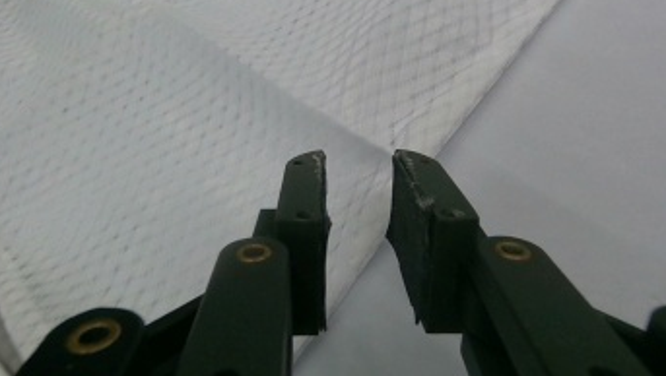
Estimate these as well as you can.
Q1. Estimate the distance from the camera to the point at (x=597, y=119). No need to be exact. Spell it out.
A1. fourteen centimetres

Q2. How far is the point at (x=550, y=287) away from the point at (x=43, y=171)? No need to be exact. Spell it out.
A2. eighteen centimetres

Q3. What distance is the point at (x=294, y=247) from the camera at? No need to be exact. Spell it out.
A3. eight centimetres

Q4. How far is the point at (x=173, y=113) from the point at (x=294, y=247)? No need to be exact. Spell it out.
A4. twelve centimetres

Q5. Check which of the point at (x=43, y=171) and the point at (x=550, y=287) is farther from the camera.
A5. the point at (x=43, y=171)

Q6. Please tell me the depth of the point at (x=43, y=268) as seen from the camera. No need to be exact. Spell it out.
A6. fourteen centimetres

